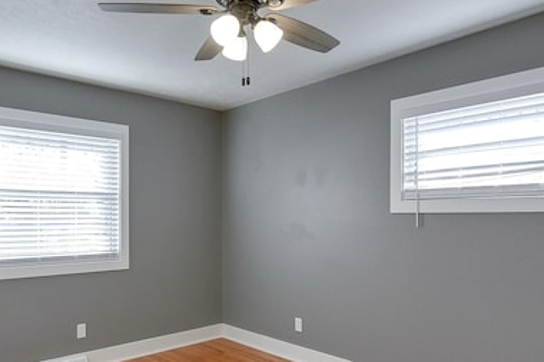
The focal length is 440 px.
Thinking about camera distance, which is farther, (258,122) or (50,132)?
(258,122)

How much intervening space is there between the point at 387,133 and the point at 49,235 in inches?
115

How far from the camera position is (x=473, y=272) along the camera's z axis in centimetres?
307

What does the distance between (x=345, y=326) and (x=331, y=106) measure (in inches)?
74.8

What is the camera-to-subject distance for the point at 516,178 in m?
2.92

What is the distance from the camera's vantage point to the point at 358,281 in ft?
12.1

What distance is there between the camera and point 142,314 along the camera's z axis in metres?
4.19

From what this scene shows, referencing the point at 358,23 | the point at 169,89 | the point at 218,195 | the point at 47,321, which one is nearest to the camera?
the point at 358,23

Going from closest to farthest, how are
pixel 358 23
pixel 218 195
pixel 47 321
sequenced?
pixel 358 23 → pixel 47 321 → pixel 218 195

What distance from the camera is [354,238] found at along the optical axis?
12.3 feet

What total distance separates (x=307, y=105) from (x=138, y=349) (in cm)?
284

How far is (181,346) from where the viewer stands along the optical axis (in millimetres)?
4407

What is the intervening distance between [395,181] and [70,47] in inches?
102

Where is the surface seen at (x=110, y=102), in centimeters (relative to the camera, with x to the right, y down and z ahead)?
(-153, -74, 410)

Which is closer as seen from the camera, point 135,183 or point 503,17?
point 503,17

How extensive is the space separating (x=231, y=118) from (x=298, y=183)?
126 cm

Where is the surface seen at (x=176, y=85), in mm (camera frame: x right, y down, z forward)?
(-885, -874, 4055)

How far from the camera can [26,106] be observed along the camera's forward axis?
353cm

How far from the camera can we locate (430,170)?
10.9ft

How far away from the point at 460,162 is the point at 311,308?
179 cm

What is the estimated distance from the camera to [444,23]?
9.78 feet

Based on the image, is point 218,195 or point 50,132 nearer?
point 50,132

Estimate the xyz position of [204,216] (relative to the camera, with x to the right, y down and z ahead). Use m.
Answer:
(-0.77, 0.40, 4.84)
